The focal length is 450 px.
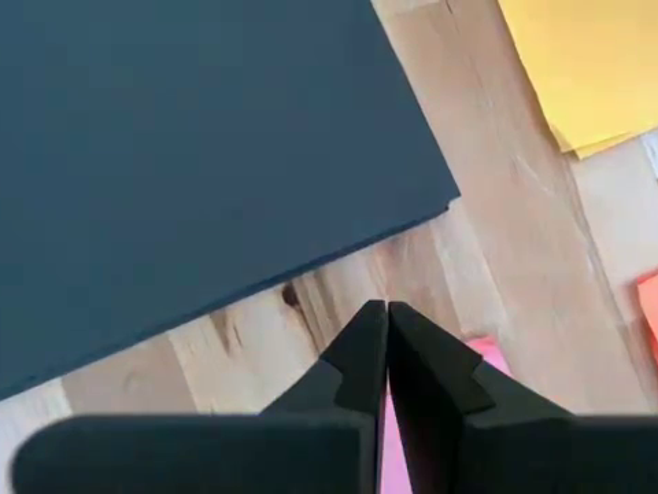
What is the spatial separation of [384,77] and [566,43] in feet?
0.27

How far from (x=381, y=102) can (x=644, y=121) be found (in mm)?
117

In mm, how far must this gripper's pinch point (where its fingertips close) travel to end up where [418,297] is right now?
75

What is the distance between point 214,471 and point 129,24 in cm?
19.6

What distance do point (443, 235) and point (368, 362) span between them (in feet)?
0.40

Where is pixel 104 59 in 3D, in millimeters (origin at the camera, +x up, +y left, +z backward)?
(75, 89, -181)

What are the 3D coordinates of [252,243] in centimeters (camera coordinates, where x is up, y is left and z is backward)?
(0.1, 3.0, -17.7)

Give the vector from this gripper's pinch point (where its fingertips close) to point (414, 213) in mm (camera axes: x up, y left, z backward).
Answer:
(33, -19, -72)

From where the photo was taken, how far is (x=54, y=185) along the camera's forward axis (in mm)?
176

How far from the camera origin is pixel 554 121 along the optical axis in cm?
18.6

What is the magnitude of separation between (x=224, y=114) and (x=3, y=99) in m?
0.09

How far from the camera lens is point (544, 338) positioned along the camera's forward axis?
18.1cm

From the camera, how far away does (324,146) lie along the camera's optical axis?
0.18m

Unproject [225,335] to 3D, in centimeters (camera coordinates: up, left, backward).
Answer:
(-3.5, 4.1, -17.8)

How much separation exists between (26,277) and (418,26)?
0.19 meters

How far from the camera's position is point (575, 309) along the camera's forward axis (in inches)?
7.18

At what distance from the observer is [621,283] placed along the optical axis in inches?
7.24

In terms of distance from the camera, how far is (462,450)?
0.189ft

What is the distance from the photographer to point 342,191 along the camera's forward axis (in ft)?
0.59

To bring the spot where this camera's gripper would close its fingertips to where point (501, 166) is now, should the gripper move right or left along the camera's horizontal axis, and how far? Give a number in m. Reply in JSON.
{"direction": "right", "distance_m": 0.057}

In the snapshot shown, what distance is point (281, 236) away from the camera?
17.8 cm

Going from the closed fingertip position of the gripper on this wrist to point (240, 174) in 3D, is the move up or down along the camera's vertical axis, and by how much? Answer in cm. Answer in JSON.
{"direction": "up", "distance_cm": 4.8}
